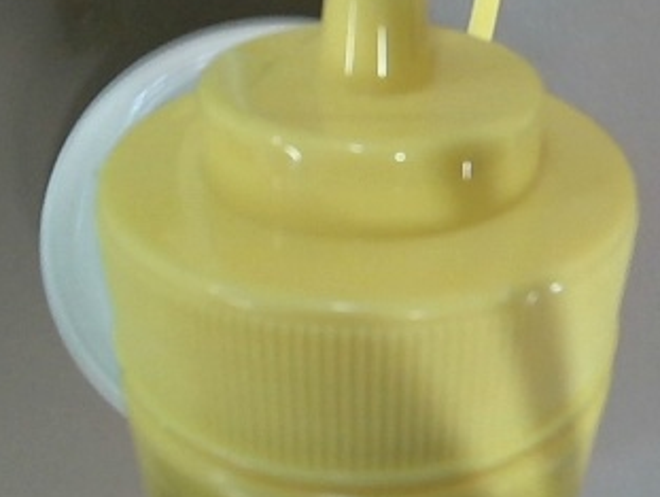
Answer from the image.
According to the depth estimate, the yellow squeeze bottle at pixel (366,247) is 81 millimeters from the camera.
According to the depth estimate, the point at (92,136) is 327 millimeters from the camera.
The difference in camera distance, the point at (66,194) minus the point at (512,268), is 252 millimeters.
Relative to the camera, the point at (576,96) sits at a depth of 336 millimeters.
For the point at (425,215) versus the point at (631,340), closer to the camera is the point at (425,215).
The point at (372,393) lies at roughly 77 millimeters from the camera.
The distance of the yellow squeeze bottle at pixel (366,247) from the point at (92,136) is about 266 millimeters.
